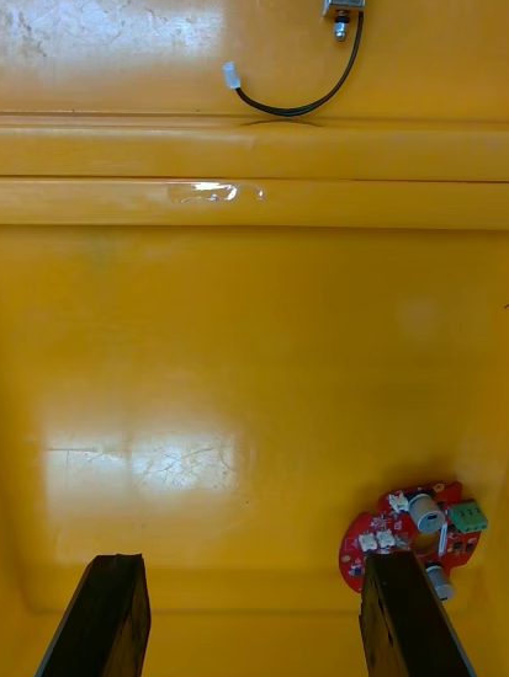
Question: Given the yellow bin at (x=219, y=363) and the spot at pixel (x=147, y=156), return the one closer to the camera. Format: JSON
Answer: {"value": "spot at pixel (x=147, y=156)"}

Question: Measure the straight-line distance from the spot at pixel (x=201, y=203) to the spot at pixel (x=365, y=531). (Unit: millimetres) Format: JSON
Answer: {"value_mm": 213}

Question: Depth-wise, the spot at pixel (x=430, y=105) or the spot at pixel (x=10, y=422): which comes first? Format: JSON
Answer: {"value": "spot at pixel (x=430, y=105)"}

